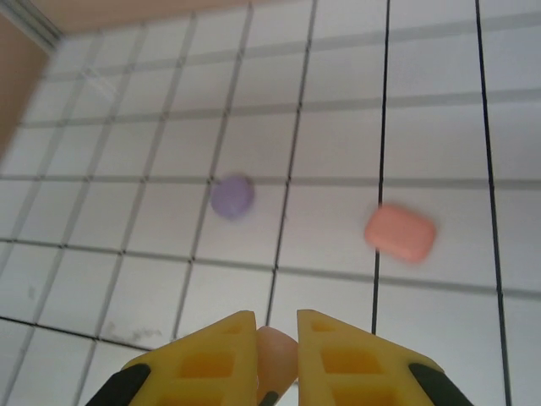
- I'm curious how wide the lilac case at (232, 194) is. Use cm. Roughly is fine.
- About 5 centimetres.
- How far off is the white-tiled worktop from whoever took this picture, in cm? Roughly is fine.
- About 36 centimetres.
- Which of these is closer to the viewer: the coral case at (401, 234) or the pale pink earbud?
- The pale pink earbud.
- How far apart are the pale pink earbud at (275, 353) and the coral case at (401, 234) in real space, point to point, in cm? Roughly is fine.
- About 24 centimetres.
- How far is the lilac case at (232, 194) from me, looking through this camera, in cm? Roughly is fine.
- About 37 centimetres.
